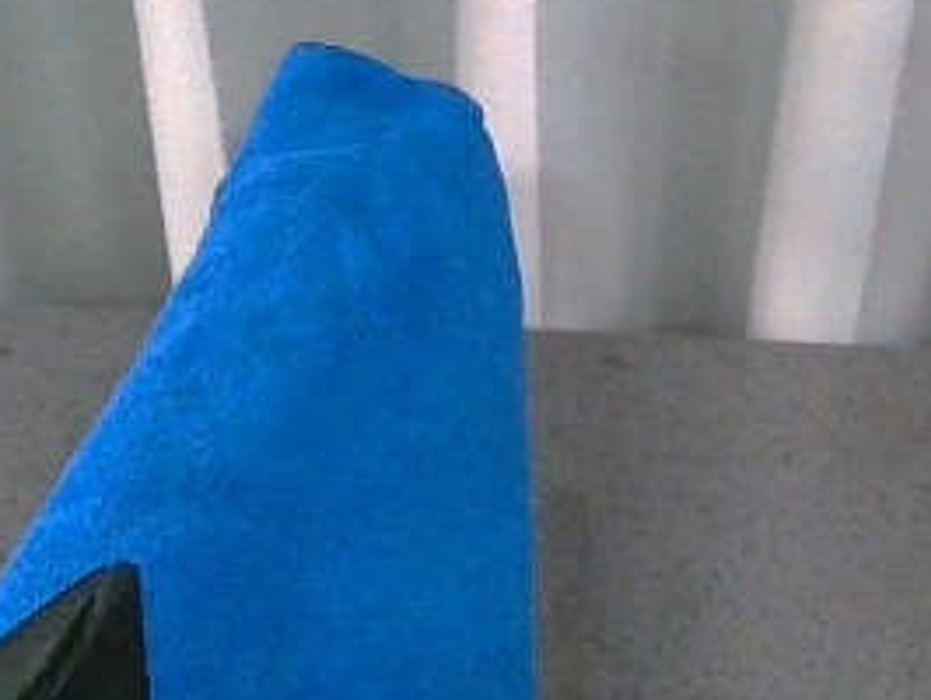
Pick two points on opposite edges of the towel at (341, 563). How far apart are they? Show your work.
True size: about 12.9 cm
Edge pixels: (5, 563), (533, 563)
Size in pixels = 533 - 5 = 528 px
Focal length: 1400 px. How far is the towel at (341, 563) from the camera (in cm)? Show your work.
Depth = focal length * true size / size in pixels = 1400 * 12.9 / 528 = 34.2 cm
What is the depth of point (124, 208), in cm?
69.2
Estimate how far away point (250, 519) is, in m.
0.322
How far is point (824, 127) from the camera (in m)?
0.627
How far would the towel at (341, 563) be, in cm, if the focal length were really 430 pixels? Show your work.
Depth = focal length * true size / size in pixels = 430 * 12.9 / 528 = 10.5 cm
